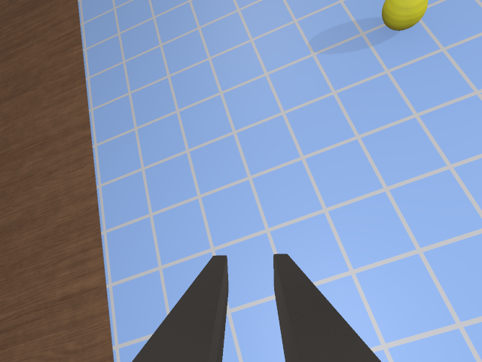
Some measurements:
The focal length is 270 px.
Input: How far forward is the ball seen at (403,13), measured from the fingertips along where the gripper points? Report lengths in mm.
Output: Something like 146mm.
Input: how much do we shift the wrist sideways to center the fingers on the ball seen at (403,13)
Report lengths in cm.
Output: Best guess: 12.3cm right.
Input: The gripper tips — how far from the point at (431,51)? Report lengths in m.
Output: approx 0.244m
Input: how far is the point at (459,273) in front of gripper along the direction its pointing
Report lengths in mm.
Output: Around 66mm to go.
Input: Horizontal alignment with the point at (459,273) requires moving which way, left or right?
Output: Pretty sure it's right.
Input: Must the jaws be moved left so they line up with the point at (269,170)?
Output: no
